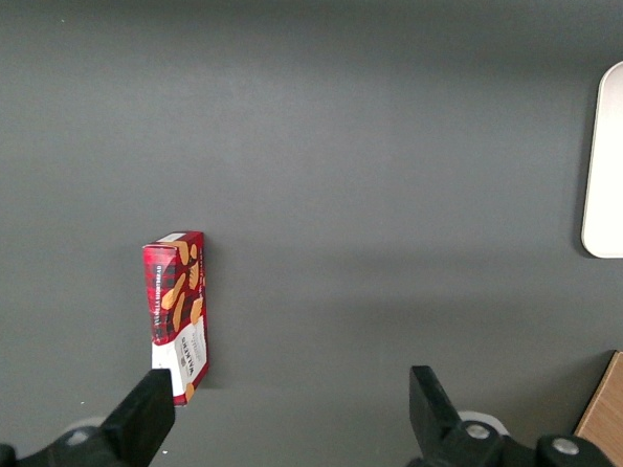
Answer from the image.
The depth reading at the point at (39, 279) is 553 mm.
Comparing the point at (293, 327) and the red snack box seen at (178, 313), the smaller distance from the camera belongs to the red snack box seen at (178, 313).
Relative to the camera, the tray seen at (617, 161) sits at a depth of 532 mm.
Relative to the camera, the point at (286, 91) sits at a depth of 520 mm.
